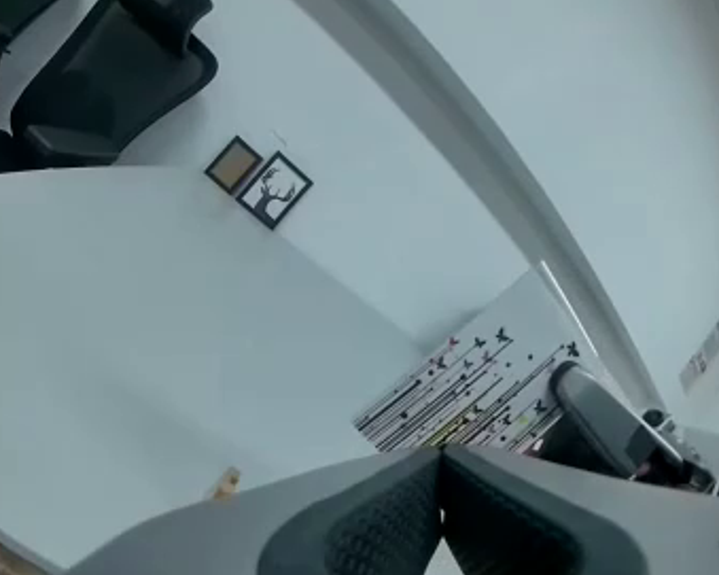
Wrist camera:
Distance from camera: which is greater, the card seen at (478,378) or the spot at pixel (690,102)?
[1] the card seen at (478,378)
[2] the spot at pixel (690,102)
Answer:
2
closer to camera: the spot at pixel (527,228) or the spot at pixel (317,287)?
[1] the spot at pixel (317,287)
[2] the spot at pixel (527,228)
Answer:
1
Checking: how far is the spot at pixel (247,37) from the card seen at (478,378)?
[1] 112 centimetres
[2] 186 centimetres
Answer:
1
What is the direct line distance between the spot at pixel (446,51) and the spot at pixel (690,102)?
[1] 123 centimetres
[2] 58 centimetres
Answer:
1
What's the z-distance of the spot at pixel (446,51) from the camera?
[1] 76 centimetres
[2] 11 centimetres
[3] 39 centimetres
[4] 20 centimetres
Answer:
1
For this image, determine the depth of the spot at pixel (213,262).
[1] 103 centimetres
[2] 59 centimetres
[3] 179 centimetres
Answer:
2
